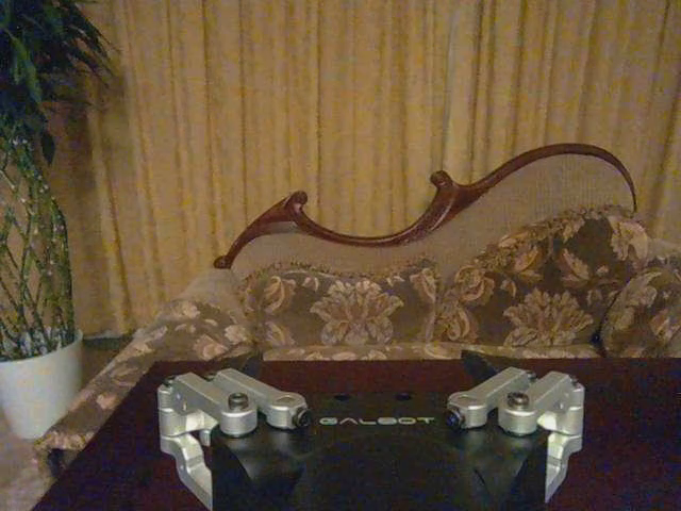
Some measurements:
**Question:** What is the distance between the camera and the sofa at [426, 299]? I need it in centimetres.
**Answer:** Approximately 147.8 centimetres.

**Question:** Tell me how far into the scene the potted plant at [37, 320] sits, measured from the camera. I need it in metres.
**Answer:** Approximately 1.616 metres.

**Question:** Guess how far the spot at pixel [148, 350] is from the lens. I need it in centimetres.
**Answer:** Approximately 102.0 centimetres.

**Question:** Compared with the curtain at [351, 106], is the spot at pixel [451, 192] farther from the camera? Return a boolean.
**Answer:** False

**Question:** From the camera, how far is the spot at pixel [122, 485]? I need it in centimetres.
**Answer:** Approximately 33.5 centimetres.

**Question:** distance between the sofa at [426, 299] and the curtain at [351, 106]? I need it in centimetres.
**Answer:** Approximately 108.8 centimetres.

